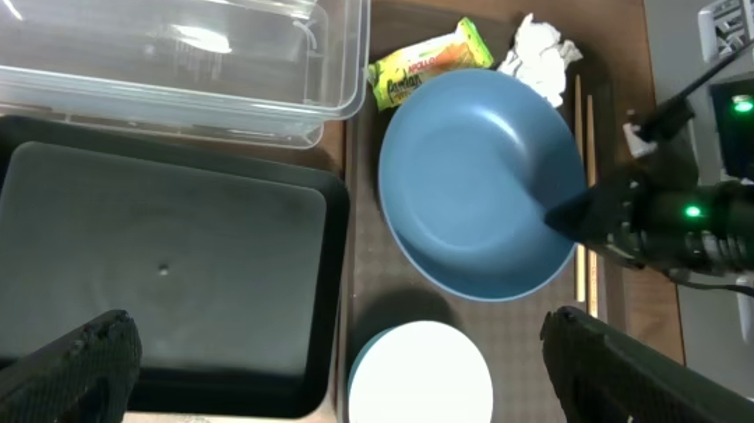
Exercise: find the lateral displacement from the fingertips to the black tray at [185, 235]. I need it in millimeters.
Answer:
123 left
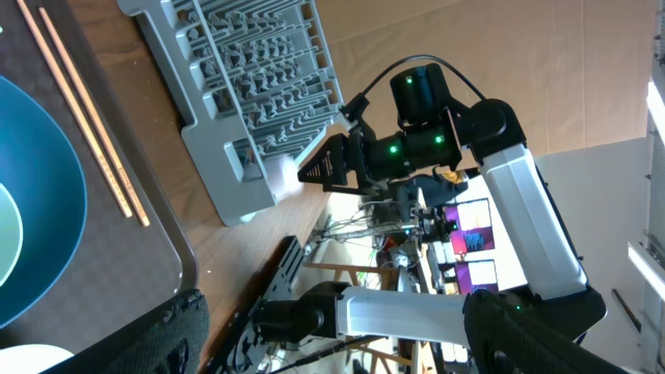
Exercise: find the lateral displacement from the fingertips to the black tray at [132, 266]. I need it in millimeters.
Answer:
225 left
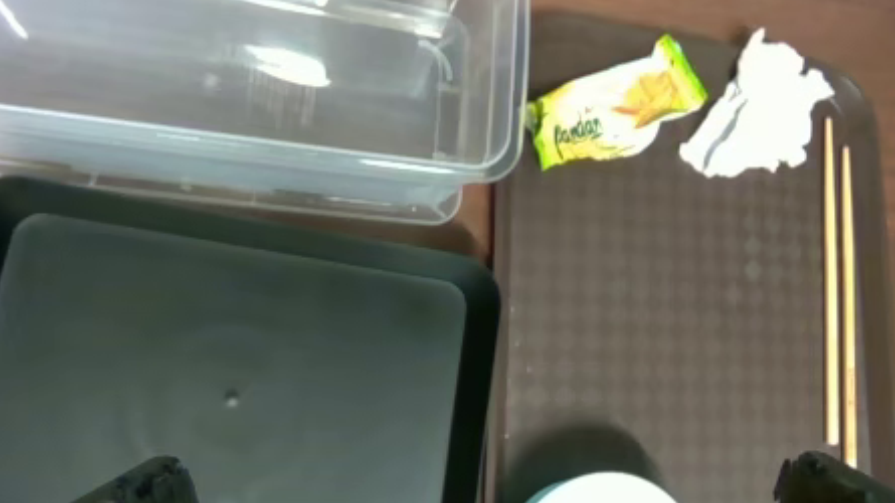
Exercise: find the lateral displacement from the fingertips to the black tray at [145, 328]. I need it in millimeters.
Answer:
181 left
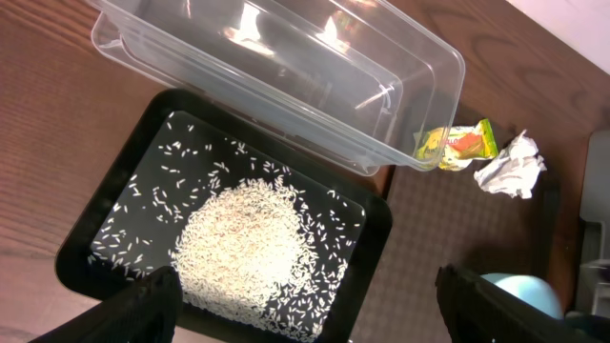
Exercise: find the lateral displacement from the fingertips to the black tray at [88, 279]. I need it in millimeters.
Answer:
190 left
